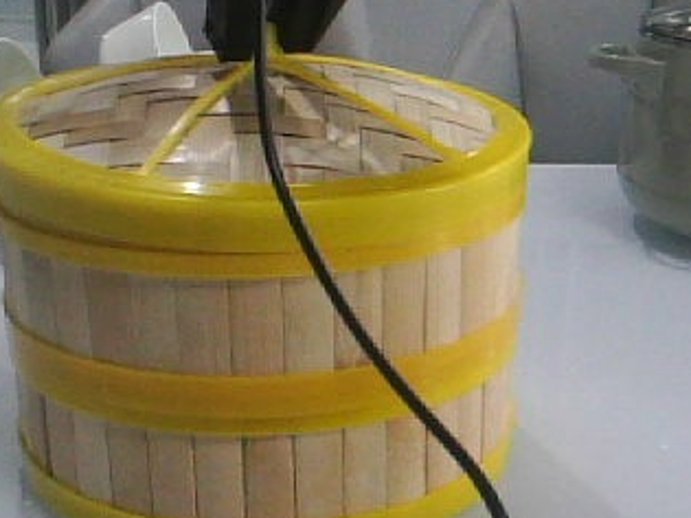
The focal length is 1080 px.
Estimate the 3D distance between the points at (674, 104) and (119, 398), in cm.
46.5
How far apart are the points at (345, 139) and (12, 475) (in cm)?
21.1
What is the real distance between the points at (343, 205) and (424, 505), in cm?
12.5
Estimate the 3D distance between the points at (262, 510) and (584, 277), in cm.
37.3
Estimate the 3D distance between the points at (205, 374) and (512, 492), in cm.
15.4
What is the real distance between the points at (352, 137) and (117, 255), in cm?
9.5
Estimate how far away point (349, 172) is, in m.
0.371
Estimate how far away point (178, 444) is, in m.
0.385
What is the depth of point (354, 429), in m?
0.387
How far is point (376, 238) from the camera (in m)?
0.362
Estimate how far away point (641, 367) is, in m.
0.568
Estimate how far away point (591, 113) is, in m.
1.083
